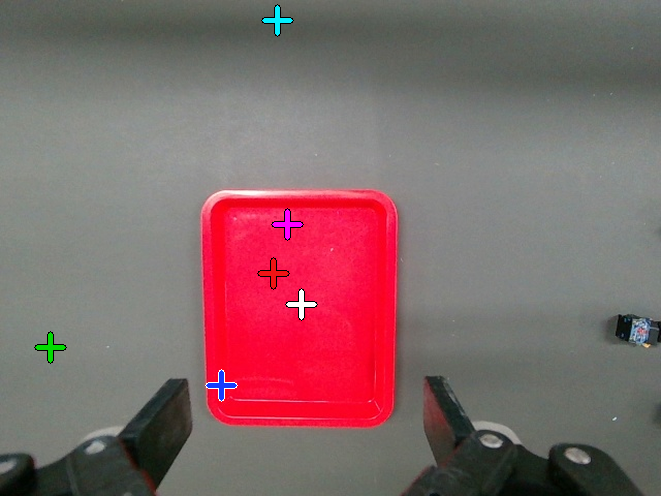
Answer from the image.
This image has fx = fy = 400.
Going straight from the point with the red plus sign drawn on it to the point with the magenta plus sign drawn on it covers 7 centimeters.
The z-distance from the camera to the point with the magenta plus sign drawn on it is 56 centimeters.
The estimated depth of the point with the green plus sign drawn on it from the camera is 59 centimeters.
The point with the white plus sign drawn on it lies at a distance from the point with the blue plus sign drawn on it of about 16 centimeters.
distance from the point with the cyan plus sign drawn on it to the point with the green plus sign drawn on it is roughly 57 centimeters
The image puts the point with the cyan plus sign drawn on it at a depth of 54 centimeters.
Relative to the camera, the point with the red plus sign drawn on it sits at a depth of 57 centimeters.
